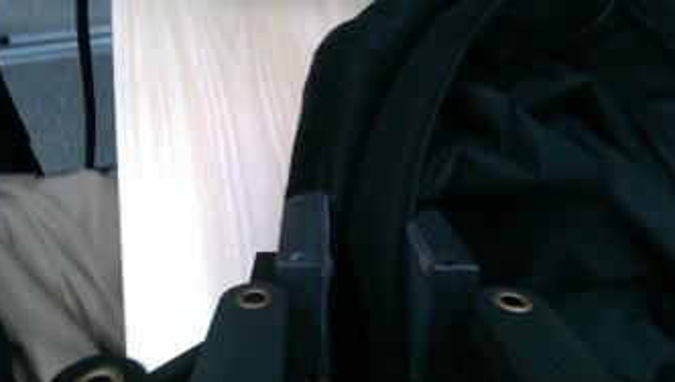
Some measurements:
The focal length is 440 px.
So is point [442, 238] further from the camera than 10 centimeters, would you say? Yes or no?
no
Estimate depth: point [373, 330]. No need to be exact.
9 centimeters
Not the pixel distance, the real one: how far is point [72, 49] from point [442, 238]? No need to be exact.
129 centimeters
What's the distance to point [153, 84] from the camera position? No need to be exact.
24 centimeters
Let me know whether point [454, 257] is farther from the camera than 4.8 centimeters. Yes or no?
yes
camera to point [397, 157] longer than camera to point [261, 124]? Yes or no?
no
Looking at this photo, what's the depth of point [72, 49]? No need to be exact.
109 centimeters
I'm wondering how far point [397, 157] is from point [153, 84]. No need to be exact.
20 centimeters
